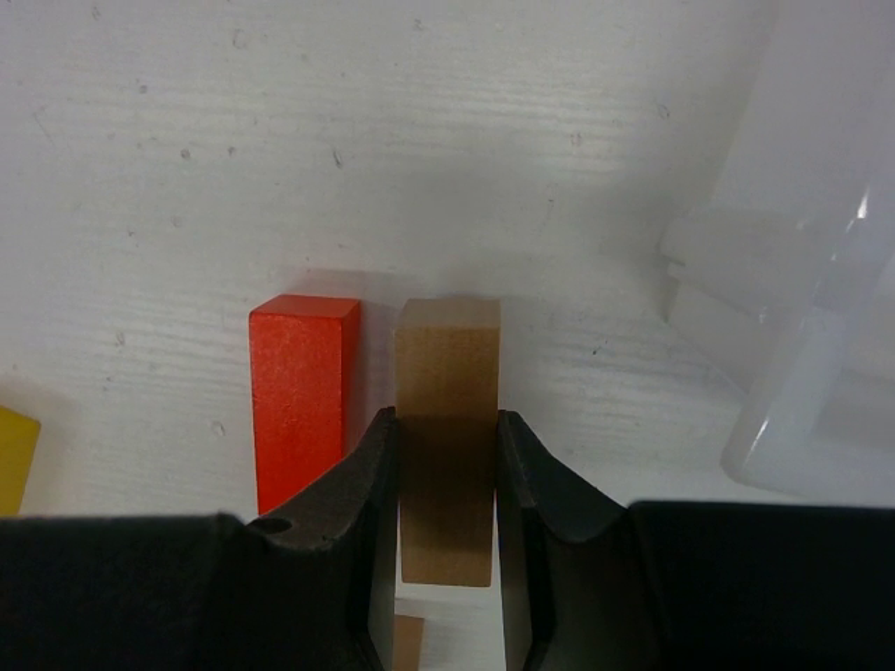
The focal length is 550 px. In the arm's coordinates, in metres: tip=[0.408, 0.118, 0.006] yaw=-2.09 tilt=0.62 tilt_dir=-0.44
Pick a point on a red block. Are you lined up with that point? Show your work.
Red block: at (302, 336)
Where the gripper would land if lowered straight down: (453, 410)
Offset right in the image ≈ -0.037 m
Offset up in the image ≈ 0.021 m
Image right, in the arm's axes = (cos(yaw), sin(yaw)) = (cos(-2.09), sin(-2.09)) = (-0.496, -0.868)
Image up, in the arm's axes = (-sin(yaw), cos(yaw)) = (0.868, -0.496)
Move = offset right × image right + offset up × image up = -0.037 × (-0.496, -0.868) + 0.021 × (0.868, -0.496) = (0.037, 0.022) m
Goal = tip + move = (0.408, 0.118) + (0.037, 0.022) = (0.445, 0.140) m
Distance to move = √(0.037² + 0.022²) = 0.043 m
Lined up (within 0.02 m)? 0.043 ≥ 0.02, so no
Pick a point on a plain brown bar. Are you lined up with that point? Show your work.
Plain brown bar: at (445, 336)
Where the gripper would land if lowered straight down: (453, 410)
Offset right in the image ≈ 0.000 m
Offset up in the image ≈ 0.025 m
Image right, in the arm's axes = (cos(yaw), sin(yaw)) = (cos(-2.09), sin(-2.09)) = (-0.496, -0.868)
Image up, in the arm's axes = (-sin(yaw), cos(yaw)) = (0.868, -0.496)
Move = offset right × image right + offset up × image up = 0.000 × (-0.496, -0.868) + 0.025 × (0.868, -0.496) = (0.022, -0.012) m
Goal = tip + move = (0.408, 0.118) + (0.022, -0.012) = (0.430, 0.106) m
Distance to move = √(0.022² + (-0.012)²) = 0.025 m
Lined up (within 0.02 m)? 0.025 ≥ 0.02, so no
